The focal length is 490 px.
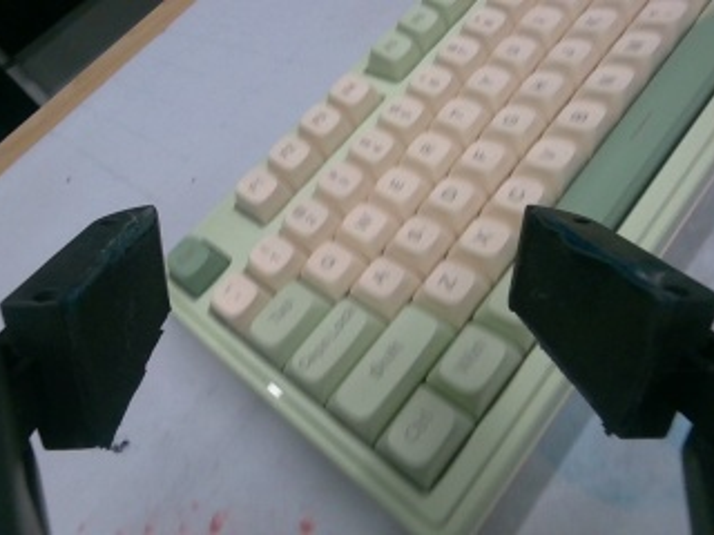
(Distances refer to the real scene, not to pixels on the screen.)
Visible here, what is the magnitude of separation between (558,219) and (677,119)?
3.92 inches

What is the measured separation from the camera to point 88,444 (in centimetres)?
7.2

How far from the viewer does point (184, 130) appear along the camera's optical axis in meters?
0.29

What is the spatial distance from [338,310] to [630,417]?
8.9 cm

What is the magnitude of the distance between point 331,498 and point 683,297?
0.388 ft

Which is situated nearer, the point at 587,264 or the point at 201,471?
the point at 587,264

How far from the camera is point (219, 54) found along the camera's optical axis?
0.33m

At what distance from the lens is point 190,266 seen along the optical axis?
0.17 metres

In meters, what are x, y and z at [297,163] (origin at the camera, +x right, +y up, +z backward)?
(-0.023, 0.040, -0.186)

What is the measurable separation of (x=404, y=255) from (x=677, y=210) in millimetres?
82

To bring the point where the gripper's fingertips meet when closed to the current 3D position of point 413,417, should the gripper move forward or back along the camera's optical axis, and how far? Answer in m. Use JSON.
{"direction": "forward", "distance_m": 0.023}

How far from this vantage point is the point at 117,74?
0.36 m

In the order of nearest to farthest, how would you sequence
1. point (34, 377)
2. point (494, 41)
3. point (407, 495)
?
point (34, 377) < point (407, 495) < point (494, 41)

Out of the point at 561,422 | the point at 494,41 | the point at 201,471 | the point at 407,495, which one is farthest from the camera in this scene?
the point at 494,41

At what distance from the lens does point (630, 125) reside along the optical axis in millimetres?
163

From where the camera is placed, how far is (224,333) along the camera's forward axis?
16.4cm

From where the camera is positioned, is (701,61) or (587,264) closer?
(587,264)

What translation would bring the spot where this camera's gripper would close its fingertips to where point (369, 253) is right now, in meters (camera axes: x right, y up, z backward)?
(0.009, 0.000, -0.057)

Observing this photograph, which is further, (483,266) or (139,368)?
(483,266)

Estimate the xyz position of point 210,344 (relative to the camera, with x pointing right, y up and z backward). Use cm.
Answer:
(-5.1, -2.7, -16.5)

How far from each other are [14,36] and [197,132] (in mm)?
1421

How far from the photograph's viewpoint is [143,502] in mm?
167

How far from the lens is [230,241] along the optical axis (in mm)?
185

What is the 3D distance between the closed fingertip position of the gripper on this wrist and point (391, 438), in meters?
0.06

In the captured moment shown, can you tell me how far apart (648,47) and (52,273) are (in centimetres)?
19.8

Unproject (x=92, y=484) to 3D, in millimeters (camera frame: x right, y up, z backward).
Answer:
(-101, -83, -176)

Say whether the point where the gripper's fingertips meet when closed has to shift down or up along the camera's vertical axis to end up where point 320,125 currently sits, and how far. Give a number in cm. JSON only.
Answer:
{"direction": "up", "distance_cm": 5.2}
